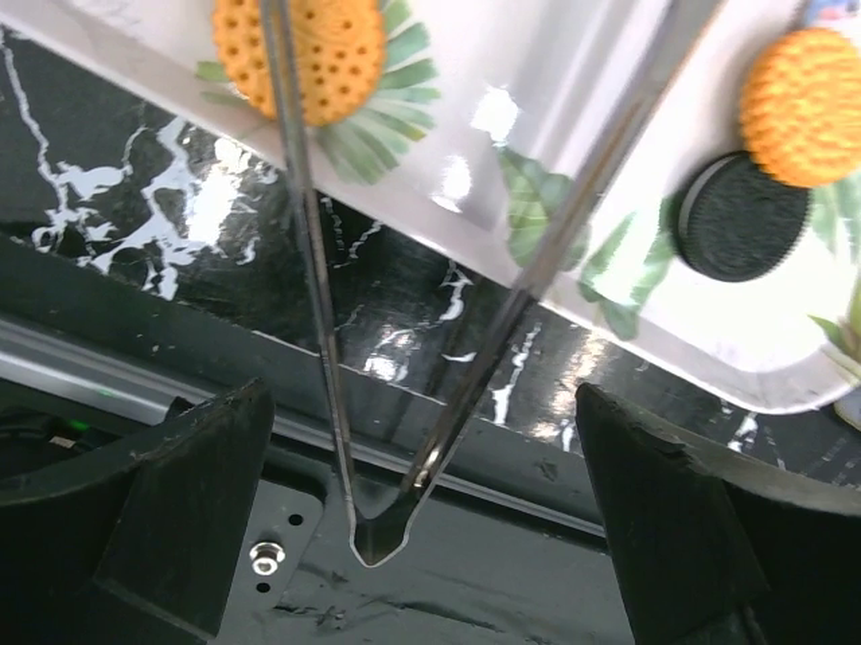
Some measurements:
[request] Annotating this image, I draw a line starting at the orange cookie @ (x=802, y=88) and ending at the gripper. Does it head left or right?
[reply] Left.
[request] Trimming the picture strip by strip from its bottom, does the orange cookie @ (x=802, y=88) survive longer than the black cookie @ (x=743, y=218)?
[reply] Yes.
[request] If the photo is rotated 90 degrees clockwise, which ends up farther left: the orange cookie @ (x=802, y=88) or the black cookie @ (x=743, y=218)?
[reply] The black cookie.
